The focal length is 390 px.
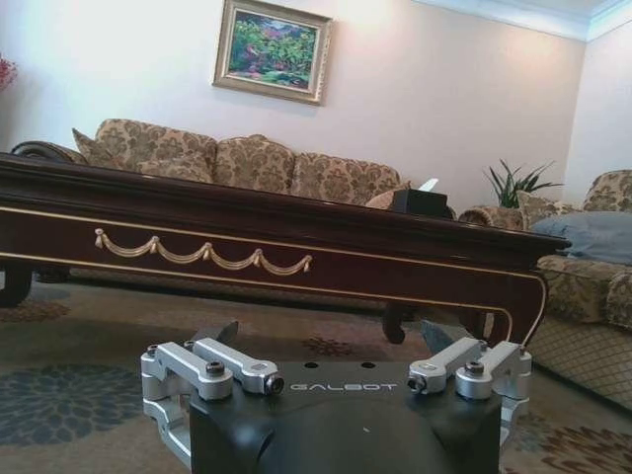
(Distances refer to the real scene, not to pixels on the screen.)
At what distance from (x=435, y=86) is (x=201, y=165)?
1.934 m

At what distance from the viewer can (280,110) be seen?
2.880m

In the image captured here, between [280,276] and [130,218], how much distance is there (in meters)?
0.337

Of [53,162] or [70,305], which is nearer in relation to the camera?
[53,162]

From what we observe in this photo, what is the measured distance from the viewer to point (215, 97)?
110.34 inches

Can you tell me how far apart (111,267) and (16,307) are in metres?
0.919

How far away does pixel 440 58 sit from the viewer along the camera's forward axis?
3.036 m

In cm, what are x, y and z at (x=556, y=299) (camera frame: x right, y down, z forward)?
(86.6, 21.0, 134.6)

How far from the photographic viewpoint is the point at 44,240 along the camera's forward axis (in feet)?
2.549

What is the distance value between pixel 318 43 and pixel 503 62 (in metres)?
1.532

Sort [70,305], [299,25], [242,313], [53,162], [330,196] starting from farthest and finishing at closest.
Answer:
[299,25], [330,196], [242,313], [70,305], [53,162]

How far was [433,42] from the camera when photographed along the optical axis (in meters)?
3.020

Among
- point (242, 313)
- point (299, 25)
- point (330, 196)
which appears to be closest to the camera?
point (242, 313)

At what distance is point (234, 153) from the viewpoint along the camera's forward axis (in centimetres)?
257.8

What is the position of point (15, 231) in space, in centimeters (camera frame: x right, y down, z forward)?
(-59.1, -1.7, 76.6)

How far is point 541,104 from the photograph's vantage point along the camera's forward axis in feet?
10.466

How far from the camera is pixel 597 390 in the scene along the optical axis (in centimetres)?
122.8

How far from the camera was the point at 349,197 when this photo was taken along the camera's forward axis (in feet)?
8.470

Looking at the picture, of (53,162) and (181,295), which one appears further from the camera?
(181,295)

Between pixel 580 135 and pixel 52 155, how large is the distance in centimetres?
373.3

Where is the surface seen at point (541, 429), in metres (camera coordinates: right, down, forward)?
(0.616, 0.504, 1.017)

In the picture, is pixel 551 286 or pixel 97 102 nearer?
pixel 551 286

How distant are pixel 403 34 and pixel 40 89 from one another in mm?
2655
